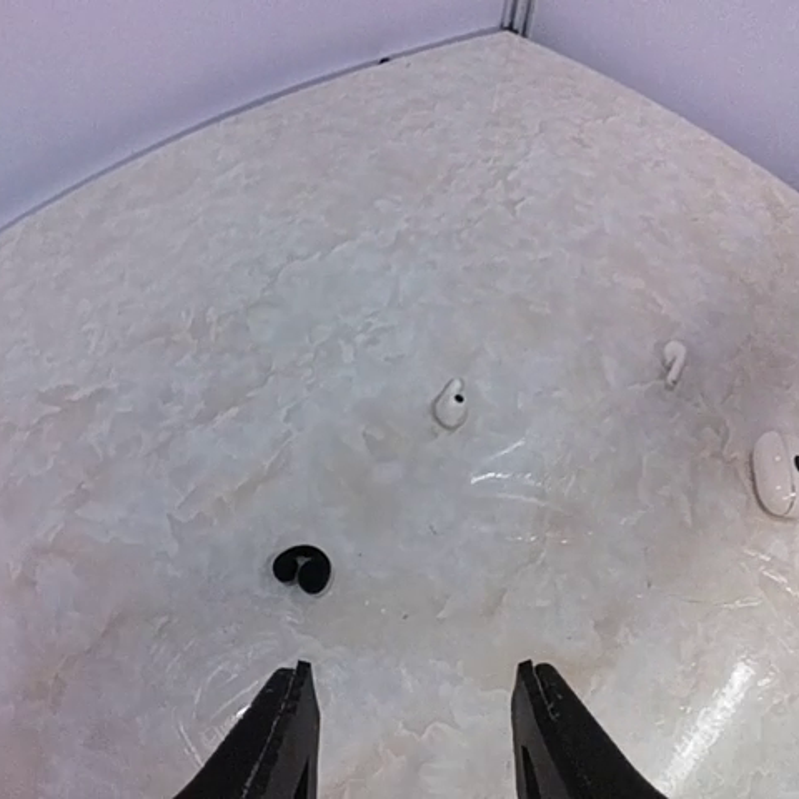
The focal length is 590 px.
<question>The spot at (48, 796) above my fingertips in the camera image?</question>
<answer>no</answer>
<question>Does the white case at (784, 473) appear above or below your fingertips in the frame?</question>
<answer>above</answer>
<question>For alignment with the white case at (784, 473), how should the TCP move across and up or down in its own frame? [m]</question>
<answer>right 0.215 metres / down 0.076 metres</answer>
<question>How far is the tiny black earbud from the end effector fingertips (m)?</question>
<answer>0.173 metres</answer>
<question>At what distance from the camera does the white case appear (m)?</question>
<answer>0.286 metres</answer>
